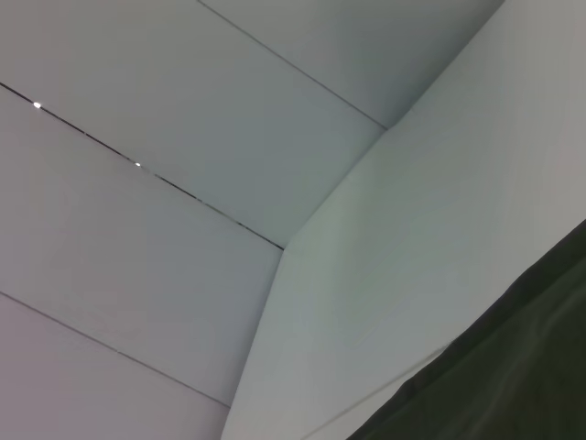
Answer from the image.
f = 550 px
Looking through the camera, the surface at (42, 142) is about 111 cm away.
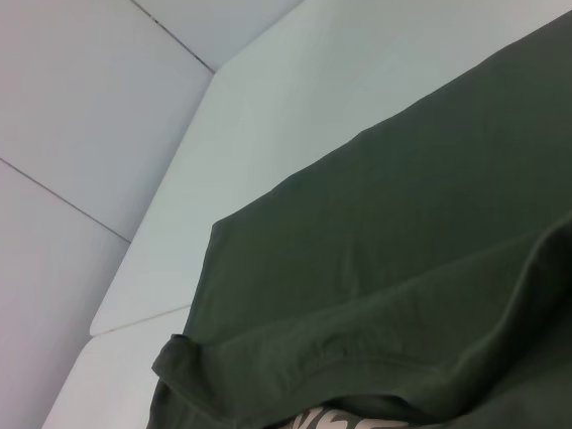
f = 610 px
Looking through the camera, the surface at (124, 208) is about 103 cm away.
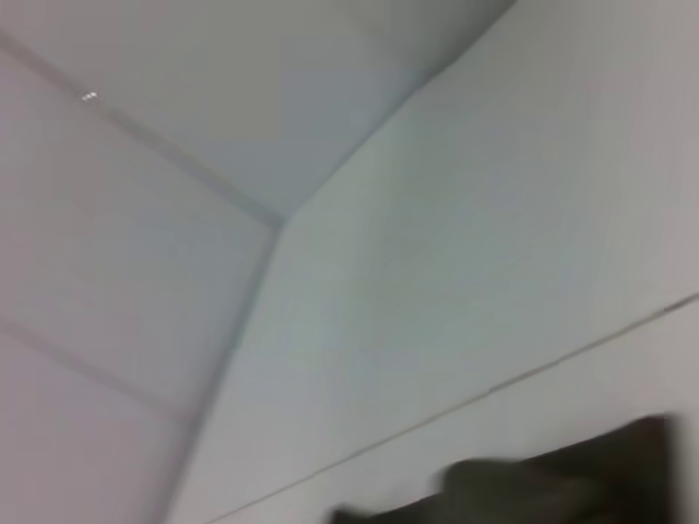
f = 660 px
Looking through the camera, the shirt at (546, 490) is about 36 cm away.
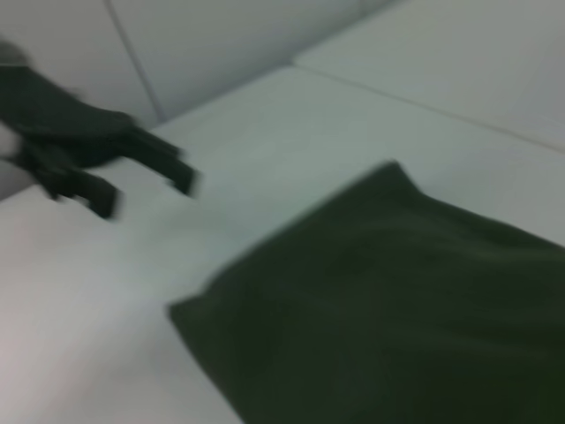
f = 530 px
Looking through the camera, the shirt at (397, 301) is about 38 cm away.
